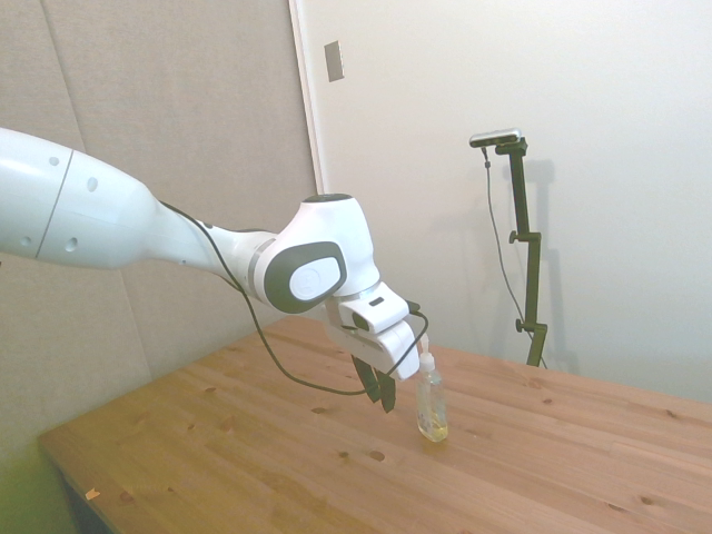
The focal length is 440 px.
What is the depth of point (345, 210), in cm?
55.6
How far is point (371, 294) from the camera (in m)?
0.60
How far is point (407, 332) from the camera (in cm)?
57.9
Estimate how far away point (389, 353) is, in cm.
56.7
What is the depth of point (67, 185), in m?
0.37
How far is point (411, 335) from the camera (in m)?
0.58
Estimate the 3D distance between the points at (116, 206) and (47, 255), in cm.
7.3
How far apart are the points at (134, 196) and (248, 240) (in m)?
0.19
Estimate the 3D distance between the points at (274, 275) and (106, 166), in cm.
20.1
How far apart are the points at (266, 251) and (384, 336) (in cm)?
18.5
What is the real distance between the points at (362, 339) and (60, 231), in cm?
39.2
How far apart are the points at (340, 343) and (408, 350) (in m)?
0.15
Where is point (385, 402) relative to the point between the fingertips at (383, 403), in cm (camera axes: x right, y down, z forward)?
0.1, -1.3, -3.5
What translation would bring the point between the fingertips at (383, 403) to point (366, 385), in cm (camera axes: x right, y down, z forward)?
-2.7, -2.9, -0.1
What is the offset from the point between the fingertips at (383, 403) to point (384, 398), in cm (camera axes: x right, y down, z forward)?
-0.1, -1.8, -3.7
